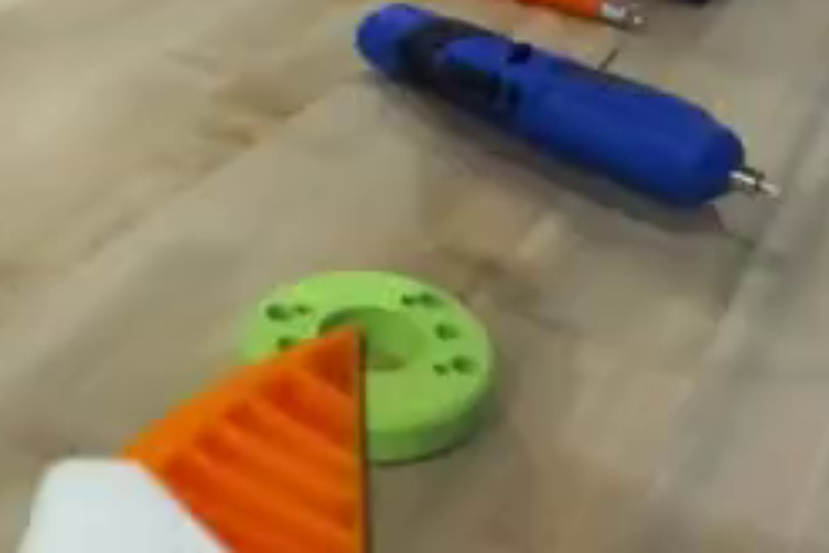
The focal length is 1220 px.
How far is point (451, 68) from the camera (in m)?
0.600
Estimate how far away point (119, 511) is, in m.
0.144
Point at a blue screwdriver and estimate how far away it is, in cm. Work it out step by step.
Position in the image: (599, 118)
Opposite edges: (364, 22), (776, 194)
Size in pixels = sqrt((776 - 364)**2 + (194 - 22)**2) = 446 px
Real size ~ 22.2 cm
Depth = focal length * real size / size in pixels = 1220 * 22.2 / 446 = 60.7 cm
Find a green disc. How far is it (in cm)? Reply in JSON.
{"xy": [427, 346], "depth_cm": 43.1}
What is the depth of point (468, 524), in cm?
39.1
